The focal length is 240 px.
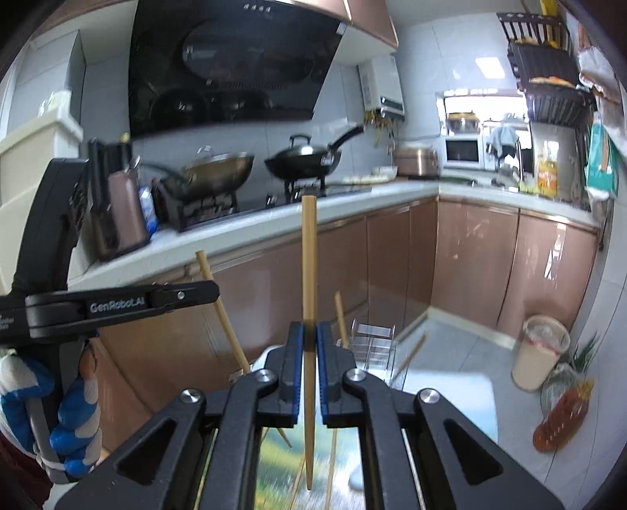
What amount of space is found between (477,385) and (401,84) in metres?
1.953

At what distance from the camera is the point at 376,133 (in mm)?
1472

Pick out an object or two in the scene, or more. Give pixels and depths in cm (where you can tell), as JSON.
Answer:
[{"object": "bottle", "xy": [564, 416]}, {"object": "chopstick", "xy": [339, 318]}, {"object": "kitchen counter", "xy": [274, 223], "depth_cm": 54.9}, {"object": "clear holder", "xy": [372, 345]}, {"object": "brown kettle", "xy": [125, 212], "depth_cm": 38.9}, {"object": "beige bin", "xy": [539, 353]}]

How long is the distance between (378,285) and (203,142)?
936 millimetres

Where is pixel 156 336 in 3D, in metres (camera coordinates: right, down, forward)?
(-0.341, 0.160, 0.436)

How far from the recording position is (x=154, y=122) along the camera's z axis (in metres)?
0.670

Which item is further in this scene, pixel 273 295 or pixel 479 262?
pixel 479 262

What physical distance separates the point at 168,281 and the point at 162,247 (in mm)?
73

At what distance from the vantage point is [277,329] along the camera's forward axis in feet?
2.101

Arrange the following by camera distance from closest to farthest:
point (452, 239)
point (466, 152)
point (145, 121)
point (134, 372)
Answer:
point (134, 372) < point (145, 121) < point (452, 239) < point (466, 152)

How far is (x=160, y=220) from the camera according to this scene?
2.589 ft

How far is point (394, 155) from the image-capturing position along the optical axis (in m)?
1.489

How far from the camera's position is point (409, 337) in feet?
3.943

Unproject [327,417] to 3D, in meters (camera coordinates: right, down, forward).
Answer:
(0.006, 0.049, 0.066)

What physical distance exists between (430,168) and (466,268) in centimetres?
70.7

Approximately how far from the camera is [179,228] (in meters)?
0.574

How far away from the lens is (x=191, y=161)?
0.864 metres

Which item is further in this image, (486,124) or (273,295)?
(486,124)
